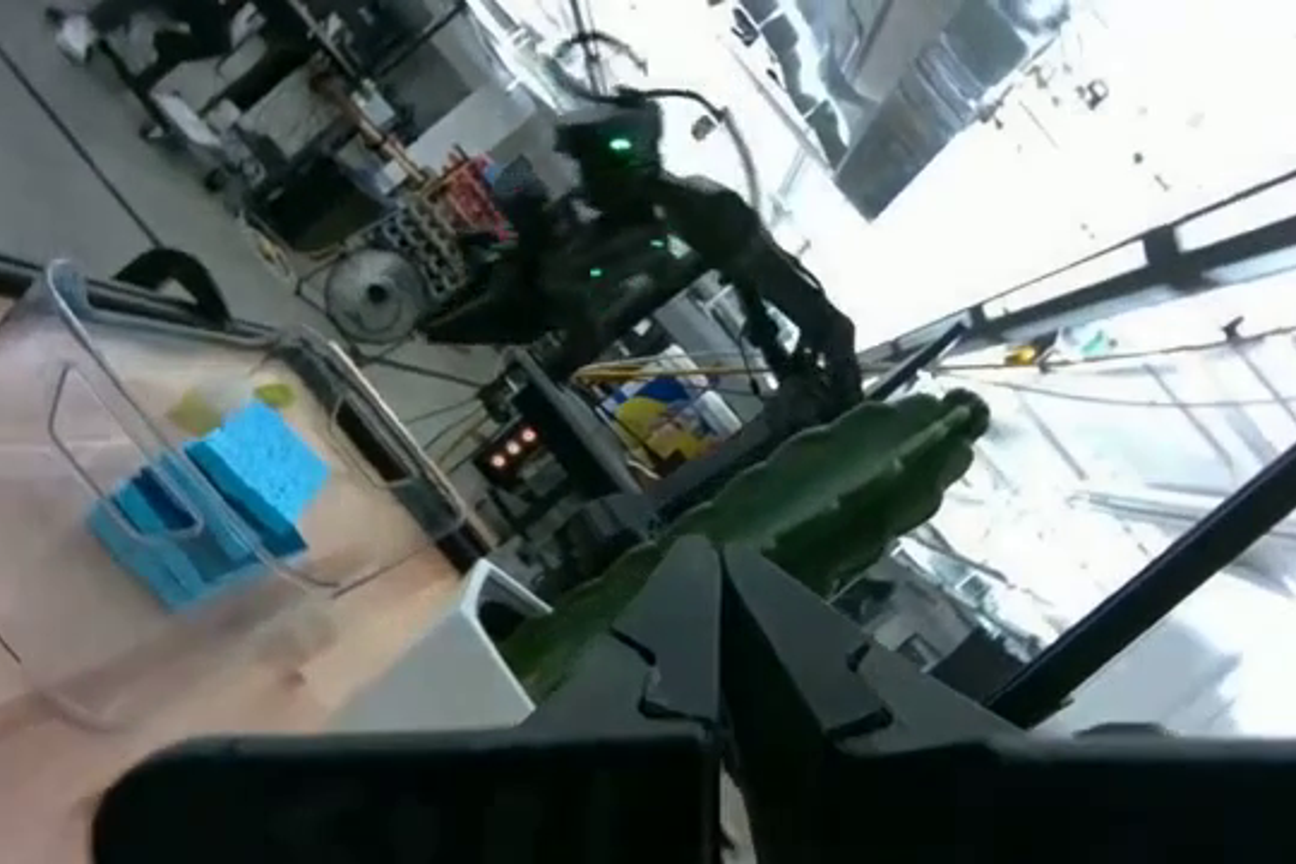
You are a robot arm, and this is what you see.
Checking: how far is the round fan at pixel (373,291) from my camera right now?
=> Around 3.12 meters
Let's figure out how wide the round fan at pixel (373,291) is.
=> Around 0.39 meters
